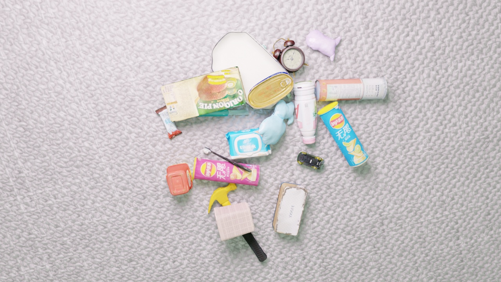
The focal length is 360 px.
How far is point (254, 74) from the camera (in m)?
1.093
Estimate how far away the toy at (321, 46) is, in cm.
111.9
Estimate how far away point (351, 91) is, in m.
1.101
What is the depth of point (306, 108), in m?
1.110
